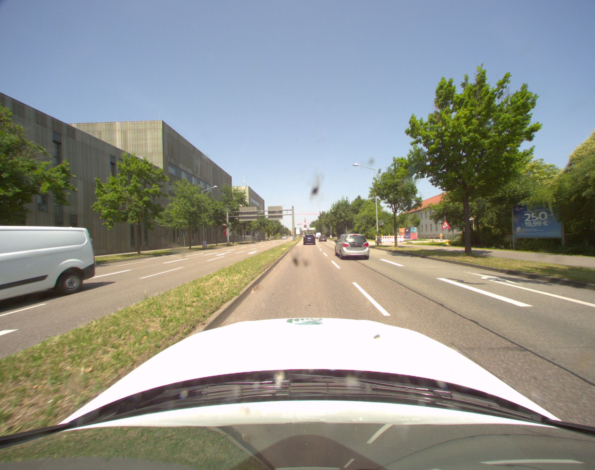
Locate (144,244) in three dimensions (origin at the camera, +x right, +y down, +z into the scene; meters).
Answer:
(-23.21, 1.63, 32.96)

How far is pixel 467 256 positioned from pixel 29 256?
1694 centimetres

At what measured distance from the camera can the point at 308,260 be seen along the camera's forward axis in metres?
13.2

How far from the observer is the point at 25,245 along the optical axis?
218 inches

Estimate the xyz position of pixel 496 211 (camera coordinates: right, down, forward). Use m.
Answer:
(16.78, -1.89, 19.15)

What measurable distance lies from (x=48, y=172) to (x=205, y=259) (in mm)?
9626

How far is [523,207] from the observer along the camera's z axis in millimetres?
17550

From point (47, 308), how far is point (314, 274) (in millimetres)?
7193

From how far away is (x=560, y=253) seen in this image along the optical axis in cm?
1209

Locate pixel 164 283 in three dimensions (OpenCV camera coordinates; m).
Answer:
(-4.62, 1.63, 7.47)

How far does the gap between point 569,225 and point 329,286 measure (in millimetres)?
16803

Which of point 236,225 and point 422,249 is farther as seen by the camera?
point 236,225

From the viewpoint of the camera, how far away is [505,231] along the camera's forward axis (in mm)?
20630

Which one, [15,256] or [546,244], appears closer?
[15,256]

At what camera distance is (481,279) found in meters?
7.21

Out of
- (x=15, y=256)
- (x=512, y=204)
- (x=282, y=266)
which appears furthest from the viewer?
(x=512, y=204)

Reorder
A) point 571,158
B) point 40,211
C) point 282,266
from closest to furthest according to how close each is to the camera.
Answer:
point 282,266 → point 571,158 → point 40,211

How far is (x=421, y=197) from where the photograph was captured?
21.1m

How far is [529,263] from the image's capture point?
31.1 feet

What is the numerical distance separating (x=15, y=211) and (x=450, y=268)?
73.7 feet

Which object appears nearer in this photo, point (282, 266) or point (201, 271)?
point (201, 271)

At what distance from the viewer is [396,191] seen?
20813mm

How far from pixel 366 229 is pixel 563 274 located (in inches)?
2213
